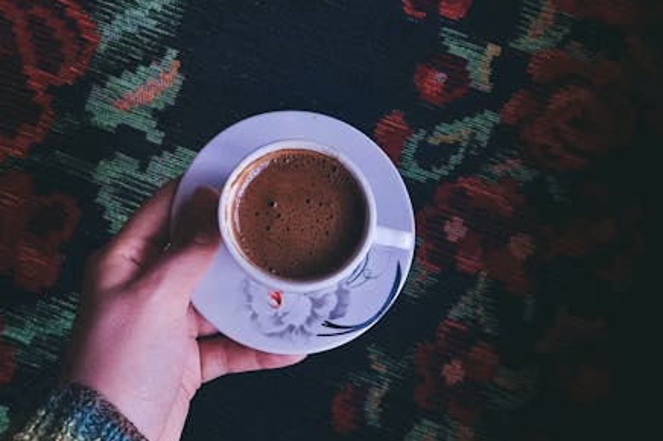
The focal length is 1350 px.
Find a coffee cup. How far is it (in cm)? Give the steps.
Position in the image: (301, 216)
Edges: (221, 195), (412, 244)
Size in pixels = sqrt((412 - 221)**2 + (244 - 195)**2) = 197 px
Real size ~ 8.7 cm
Distance = focal length * real size / size in pixels = 1350 * 8.7 / 197 = 59.6 cm
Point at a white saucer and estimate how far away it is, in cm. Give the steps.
Position in the image: (298, 309)
Edges: (298, 111), (304, 352)
Size in pixels = sqrt((304 - 298)**2 + (352 - 111)**2) = 241 px
Real size ~ 10.7 cm
Distance = focal length * real size / size in pixels = 1350 * 10.7 / 241 = 59.9 cm
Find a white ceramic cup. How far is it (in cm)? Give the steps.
Position in the image: (356, 254)
Edges: (219, 199), (411, 247)
Size in pixels = sqrt((411 - 219)**2 + (247 - 199)**2) = 198 px
Real size ~ 8.5 cm
Distance = focal length * real size / size in pixels = 1350 * 8.5 / 198 = 58.0 cm
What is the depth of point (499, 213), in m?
0.693
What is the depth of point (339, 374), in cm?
68.5
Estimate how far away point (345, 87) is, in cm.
70.5
